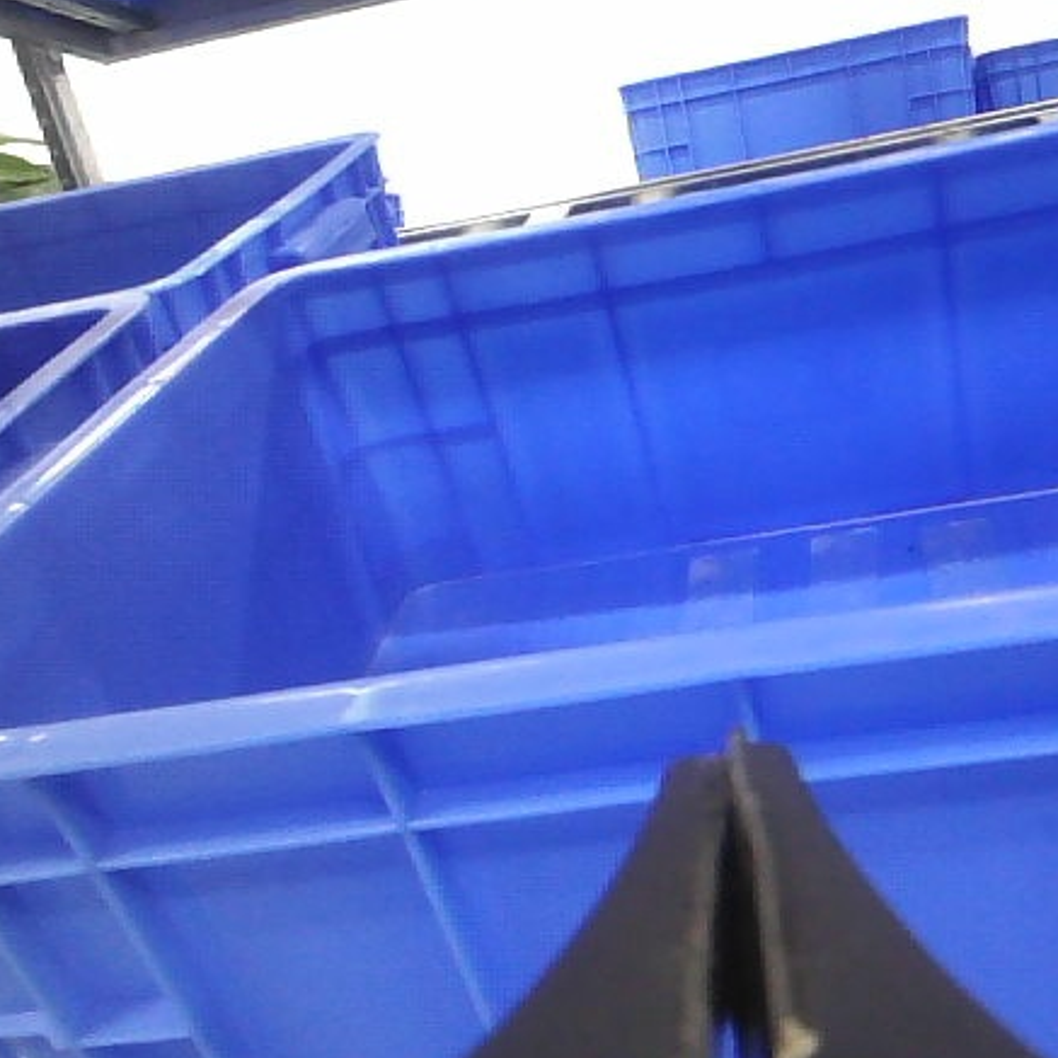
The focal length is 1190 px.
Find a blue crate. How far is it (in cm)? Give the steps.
Position in the image: (894, 81)
Endpoints: (629, 134), (970, 64)
Span in pixels = sqrt((970 - 629)**2 + (134 - 64)**2) = 348 px
Real span ~ 42.2 cm
Distance from the camera = focal length * real span / span in pixels = 1190 * 42.2 / 348 = 144.3 cm
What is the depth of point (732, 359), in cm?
50.6
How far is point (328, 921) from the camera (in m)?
0.24
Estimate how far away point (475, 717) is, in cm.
21.3
